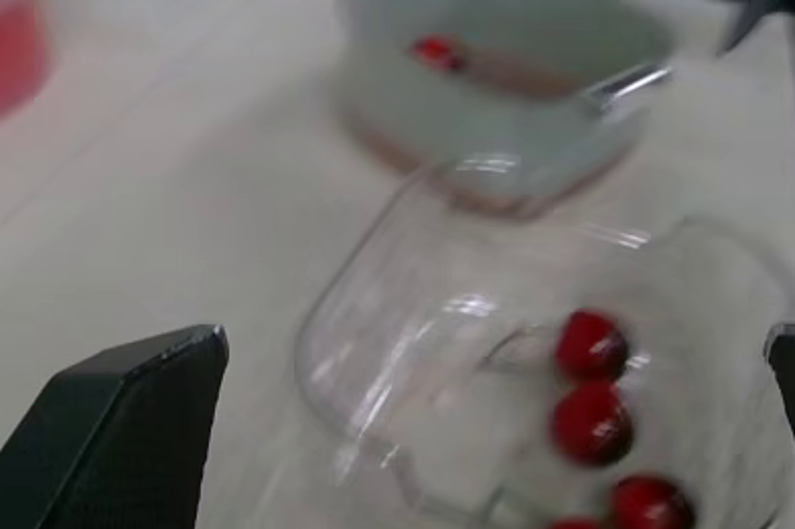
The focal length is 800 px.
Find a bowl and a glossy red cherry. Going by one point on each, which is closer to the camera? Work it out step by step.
Bowl: pixel (430, 384), depth ≈ 32.7 cm
Glossy red cherry: pixel (593, 432), depth ≈ 29.2 cm
Comparison: 29.2 < 32.7
Closer to the camera: glossy red cherry
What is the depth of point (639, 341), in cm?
35.7
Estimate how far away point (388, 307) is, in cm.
34.4
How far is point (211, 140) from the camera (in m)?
0.438
